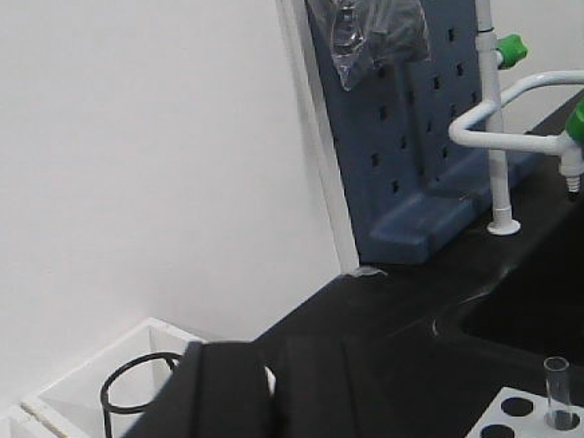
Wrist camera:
1. Depth-wise, which is further back, pixel (464, 73) or pixel (387, 48)?
pixel (464, 73)
2. Depth-wise, which is further back, pixel (223, 265) or pixel (366, 232)?
pixel (366, 232)
3. Depth-wise, which is further back, pixel (181, 434) or pixel (60, 66)?
pixel (60, 66)
4. From this vantage point, how far off is pixel (375, 202)? Report lengths in cm.
roughly 94.8 cm
5. Tell me the distance between pixel (181, 434) and pixel (387, 48). Report lengths in cm.
roughly 77.4 cm
